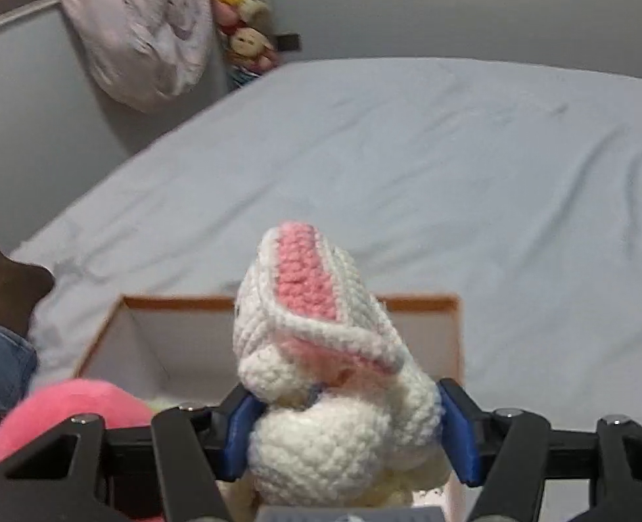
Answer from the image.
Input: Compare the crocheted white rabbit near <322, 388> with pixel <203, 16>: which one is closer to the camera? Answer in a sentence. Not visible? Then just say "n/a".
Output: Comparing how far the crocheted white rabbit near <322, 388> and pixel <203, 16> are from the camera, the nearer is the crocheted white rabbit near <322, 388>.
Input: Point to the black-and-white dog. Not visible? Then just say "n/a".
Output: n/a
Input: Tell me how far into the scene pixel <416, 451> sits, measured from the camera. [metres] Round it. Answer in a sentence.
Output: Relative to the camera, pixel <416, 451> sits at a depth of 0.11 m.
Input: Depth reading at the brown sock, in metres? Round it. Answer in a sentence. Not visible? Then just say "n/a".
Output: The distance from the camera to the brown sock is 0.63 m.
